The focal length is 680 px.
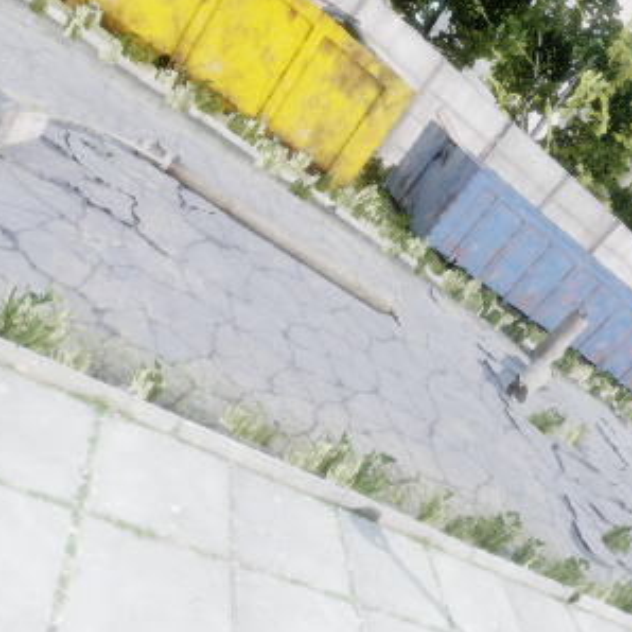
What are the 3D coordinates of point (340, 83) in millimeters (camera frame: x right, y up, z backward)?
(583, 4471, -14328)

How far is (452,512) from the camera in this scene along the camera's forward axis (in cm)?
666

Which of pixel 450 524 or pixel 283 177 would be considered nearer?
pixel 450 524

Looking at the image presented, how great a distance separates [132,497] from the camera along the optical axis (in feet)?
14.0

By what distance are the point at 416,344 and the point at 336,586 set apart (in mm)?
6160

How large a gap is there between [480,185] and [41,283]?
1210cm

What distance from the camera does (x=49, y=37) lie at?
11.1 metres

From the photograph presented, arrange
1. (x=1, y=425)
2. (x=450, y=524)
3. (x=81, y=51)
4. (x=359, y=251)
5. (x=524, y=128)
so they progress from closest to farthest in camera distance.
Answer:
(x=1, y=425)
(x=450, y=524)
(x=81, y=51)
(x=359, y=251)
(x=524, y=128)

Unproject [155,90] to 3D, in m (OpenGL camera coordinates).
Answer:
(-2.60, 3.68, -12.56)

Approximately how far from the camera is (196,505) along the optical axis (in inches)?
178

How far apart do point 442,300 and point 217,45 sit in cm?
633

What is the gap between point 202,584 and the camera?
3.98m

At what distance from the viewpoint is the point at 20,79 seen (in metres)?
8.86

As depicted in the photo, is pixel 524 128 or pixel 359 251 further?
pixel 524 128

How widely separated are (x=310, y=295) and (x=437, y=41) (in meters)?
18.7

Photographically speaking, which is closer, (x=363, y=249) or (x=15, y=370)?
(x=15, y=370)

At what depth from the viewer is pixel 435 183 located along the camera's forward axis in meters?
17.2

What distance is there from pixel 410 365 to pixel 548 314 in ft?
31.5

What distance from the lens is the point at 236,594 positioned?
13.3 ft

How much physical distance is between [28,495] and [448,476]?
4703 mm

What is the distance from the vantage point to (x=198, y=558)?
13.5 ft

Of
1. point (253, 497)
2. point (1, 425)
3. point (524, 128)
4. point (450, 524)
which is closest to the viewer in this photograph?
point (1, 425)

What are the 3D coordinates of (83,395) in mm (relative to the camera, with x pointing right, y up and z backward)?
(-1540, -571, -4756)
